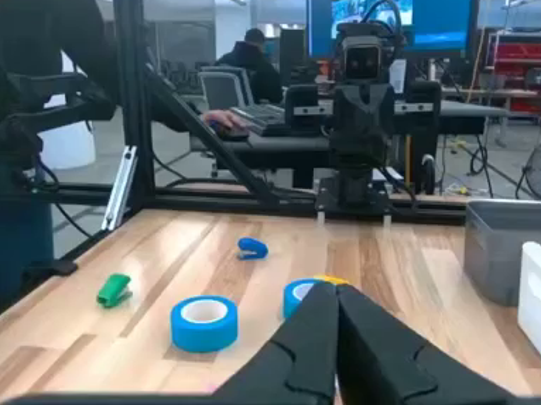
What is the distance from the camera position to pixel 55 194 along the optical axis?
2.727 feet

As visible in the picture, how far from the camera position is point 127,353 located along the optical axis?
40.2 cm

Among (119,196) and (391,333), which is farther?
(119,196)

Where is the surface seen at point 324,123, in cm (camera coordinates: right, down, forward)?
(7.2, -10.4, 61.2)

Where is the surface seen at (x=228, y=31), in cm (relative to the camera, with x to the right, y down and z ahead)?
(-39.2, -160.4, 442.0)

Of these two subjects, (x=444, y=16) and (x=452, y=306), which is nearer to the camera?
(x=452, y=306)

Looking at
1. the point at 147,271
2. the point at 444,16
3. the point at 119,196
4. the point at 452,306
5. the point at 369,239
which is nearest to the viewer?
the point at 452,306

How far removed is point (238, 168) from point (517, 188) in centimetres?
320.7

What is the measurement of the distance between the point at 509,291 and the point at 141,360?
1.250ft

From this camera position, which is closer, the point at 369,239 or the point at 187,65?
the point at 369,239

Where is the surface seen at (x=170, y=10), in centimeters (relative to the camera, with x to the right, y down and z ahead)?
(-92.0, -177.2, 437.0)

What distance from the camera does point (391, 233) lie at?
694 mm

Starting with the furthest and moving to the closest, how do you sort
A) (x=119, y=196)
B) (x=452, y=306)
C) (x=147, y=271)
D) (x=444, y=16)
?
(x=444, y=16) → (x=119, y=196) → (x=147, y=271) → (x=452, y=306)

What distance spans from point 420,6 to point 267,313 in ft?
2.712

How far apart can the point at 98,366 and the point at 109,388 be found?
1.33 inches

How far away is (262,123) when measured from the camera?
3.878 ft

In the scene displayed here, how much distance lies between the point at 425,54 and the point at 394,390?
3.447ft

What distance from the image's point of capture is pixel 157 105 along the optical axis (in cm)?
79.7

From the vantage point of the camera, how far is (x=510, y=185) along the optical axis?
3.496 m

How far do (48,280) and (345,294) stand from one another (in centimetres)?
52.2

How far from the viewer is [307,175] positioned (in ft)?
3.598

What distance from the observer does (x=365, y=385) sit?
7.2 cm

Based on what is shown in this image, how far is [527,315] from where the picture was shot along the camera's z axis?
420mm
